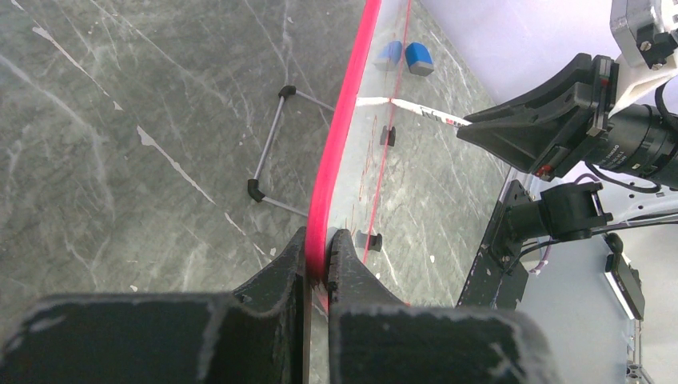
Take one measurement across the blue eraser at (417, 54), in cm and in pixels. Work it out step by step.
Real size ≈ 5.7 cm
Endpoints: (413, 42), (424, 75)
Size in pixels = √((424 - 413)² + (75 - 42)²) = 35 px
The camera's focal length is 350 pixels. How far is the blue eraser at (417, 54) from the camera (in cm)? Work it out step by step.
Distance from the camera = focal length × real size / size in pixels = 350 × 5.7 / 35 = 57.0 cm
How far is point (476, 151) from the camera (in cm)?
63.6
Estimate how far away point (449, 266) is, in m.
0.507
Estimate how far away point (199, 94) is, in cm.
35.6
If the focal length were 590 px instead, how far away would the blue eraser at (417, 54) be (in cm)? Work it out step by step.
Distance from the camera = focal length × real size / size in pixels = 590 × 5.7 / 35 = 96.1 cm
